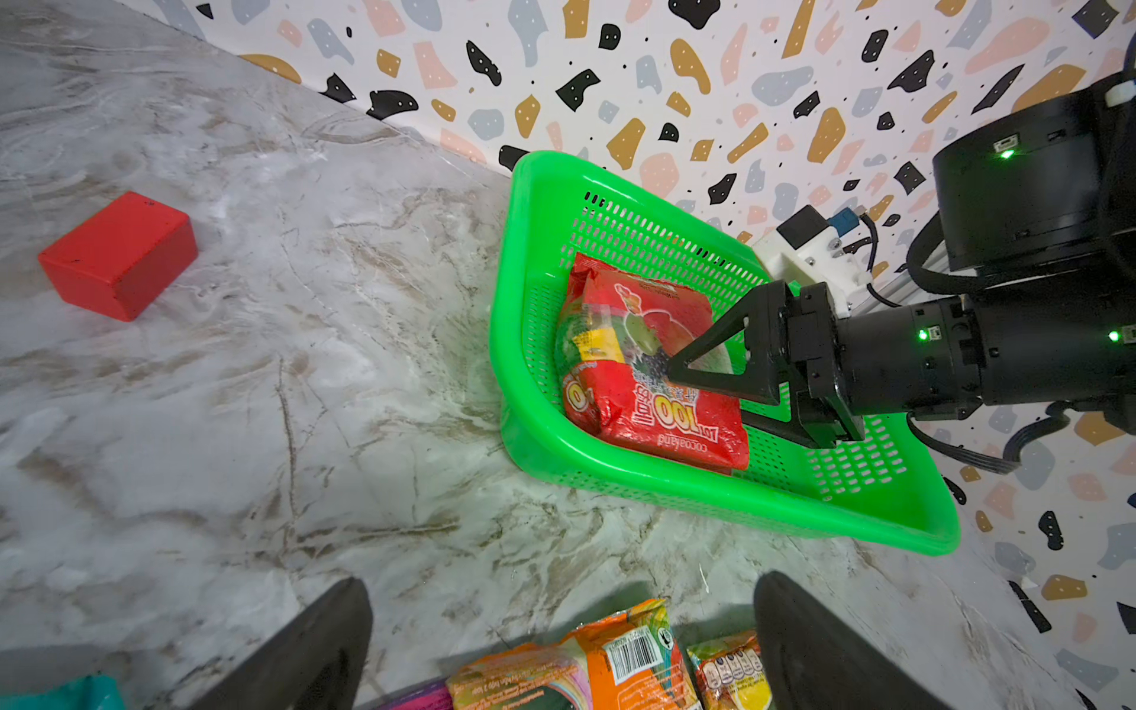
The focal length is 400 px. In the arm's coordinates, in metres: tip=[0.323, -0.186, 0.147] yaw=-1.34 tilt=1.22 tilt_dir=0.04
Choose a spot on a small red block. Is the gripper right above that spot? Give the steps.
Small red block: pixel (124, 255)
Going straight down, the gripper lands at: (430, 662)
Error right in the image ≈ -0.185 m
Error up in the image ≈ 0.143 m
Image right, in the arm's axes = (cos(yaw), sin(yaw)) = (cos(-1.34), sin(-1.34)) = (0.229, -0.973)
Image up, in the arm's axes = (-sin(yaw), cos(yaw)) = (0.973, 0.229)
Move = error right × image right + error up × image up = -0.185 × (0.229, -0.973) + 0.143 × (0.973, 0.229) = (0.097, 0.213) m
Goal = tip + move = (0.323, -0.186) + (0.097, 0.213) = (0.420, 0.027) m
Distance to move = √(0.097² + 0.213²) = 0.234 m
Lined up (within 0.02 m)? 0.234 ≥ 0.02, so no
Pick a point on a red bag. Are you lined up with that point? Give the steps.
Red bag: pixel (629, 319)
Going straight down, the gripper lands at: (430, 662)
Error right in the image ≈ 0.088 m
Error up in the image ≈ 0.194 m
Image right, in the arm's axes = (cos(yaw), sin(yaw)) = (cos(-1.34), sin(-1.34)) = (0.229, -0.973)
Image up, in the arm's axes = (-sin(yaw), cos(yaw)) = (0.973, 0.229)
Move = error right × image right + error up × image up = 0.088 × (0.229, -0.973) + 0.194 × (0.973, 0.229) = (0.209, -0.041) m
Goal = tip + move = (0.323, -0.186) + (0.209, -0.041) = (0.532, -0.227) m
Distance to move = √(0.209² + (-0.041)²) = 0.213 m
Lined up (within 0.02 m)? 0.213 ≥ 0.02, so no
